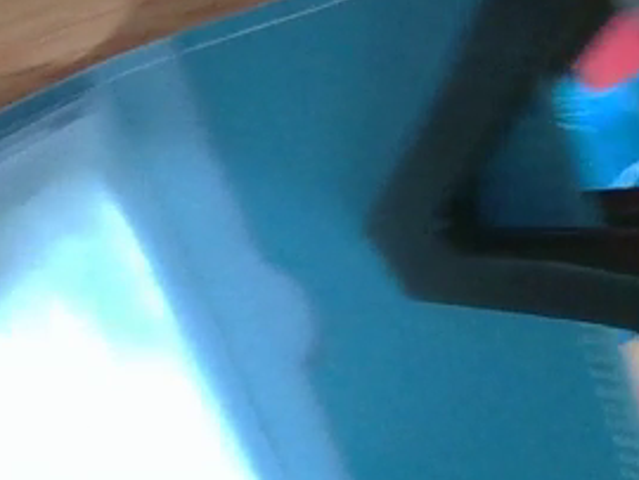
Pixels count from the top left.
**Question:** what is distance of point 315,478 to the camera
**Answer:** 6.9 in.

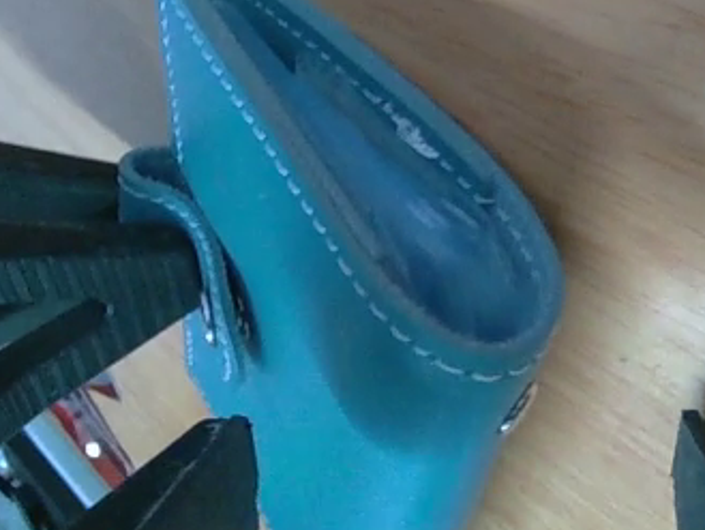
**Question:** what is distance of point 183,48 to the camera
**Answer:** 4.5 in.

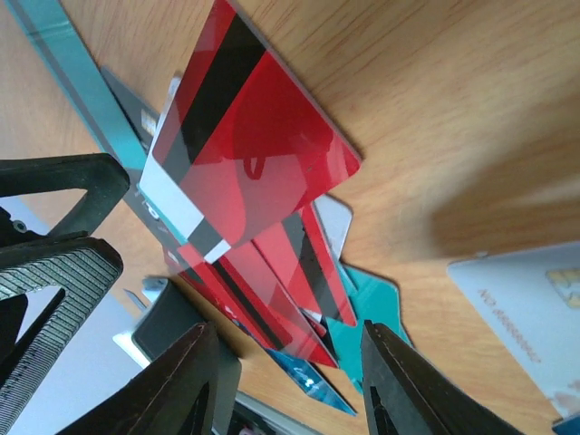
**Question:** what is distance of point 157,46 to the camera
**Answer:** 4.4 in.

